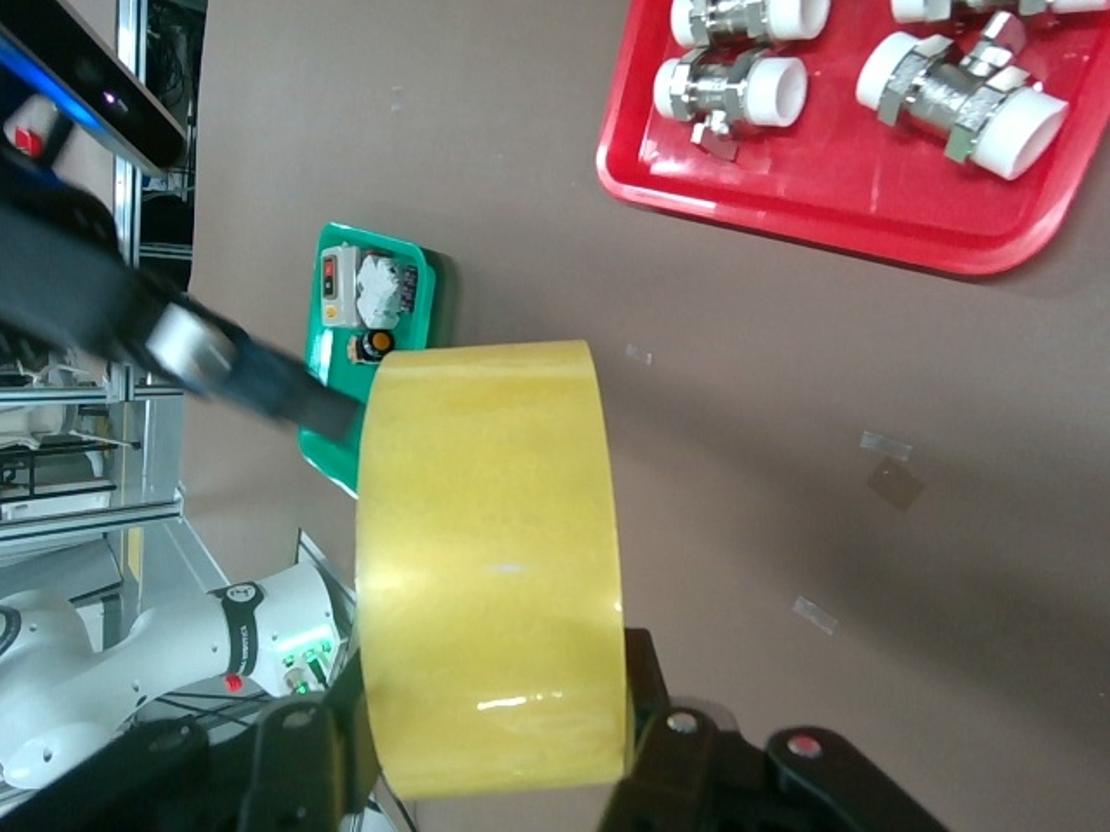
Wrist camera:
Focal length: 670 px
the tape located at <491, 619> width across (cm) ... 5.8
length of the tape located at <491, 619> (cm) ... 11.1
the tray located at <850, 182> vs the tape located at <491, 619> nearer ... tape
